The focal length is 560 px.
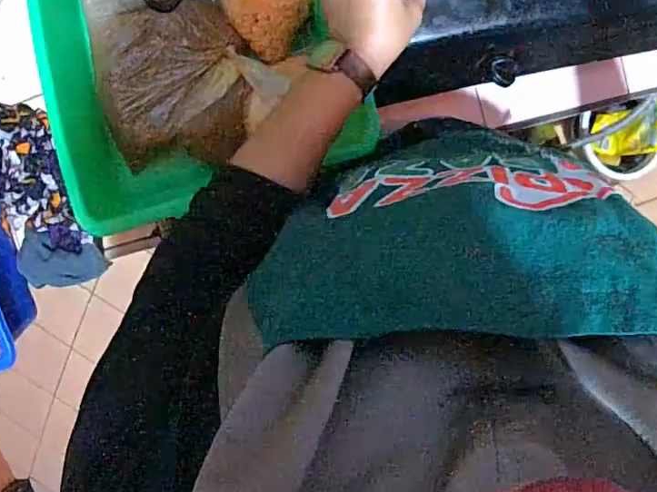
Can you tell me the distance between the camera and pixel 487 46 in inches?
20.18

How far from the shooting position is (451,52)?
51.3 centimetres

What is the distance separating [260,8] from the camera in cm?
53.8

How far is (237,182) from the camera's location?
1.299 ft

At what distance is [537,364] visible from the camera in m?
0.196

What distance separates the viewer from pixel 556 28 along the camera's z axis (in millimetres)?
503

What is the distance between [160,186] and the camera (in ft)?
1.771
